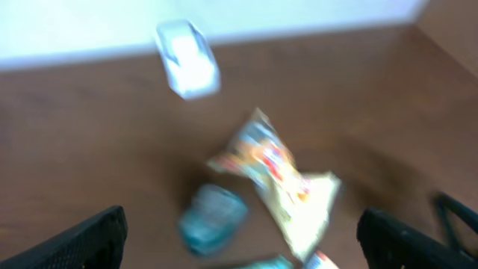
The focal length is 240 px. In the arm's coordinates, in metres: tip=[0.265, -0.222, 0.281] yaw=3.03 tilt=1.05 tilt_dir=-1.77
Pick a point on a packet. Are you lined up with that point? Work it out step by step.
Packet: pixel (297, 195)
Where the gripper would land if it went straight down: below the picture
Offset right in the picture ≈ 0.122 m
Offset up in the picture ≈ 0.099 m
Picture right, in the arm's axes = (cos(yaw), sin(yaw)) = (cos(3.03), sin(3.03)) = (-0.994, 0.111)
Picture up, in the arm's axes = (-sin(yaw), cos(yaw)) = (-0.111, -0.994)
Move = offset right * picture right + offset up * picture up = 0.122 * (-0.994, 0.111) + 0.099 * (-0.111, -0.994) = (-0.132, -0.085) m
Target = tip + move = (0.265, -0.222) + (-0.132, -0.085) = (0.133, -0.307) m
Distance to move = sqrt((-0.132)^2 + (-0.085)^2) = 0.157 m
Lined up (within 0.02 m)? 0.157 >= 0.02, so no
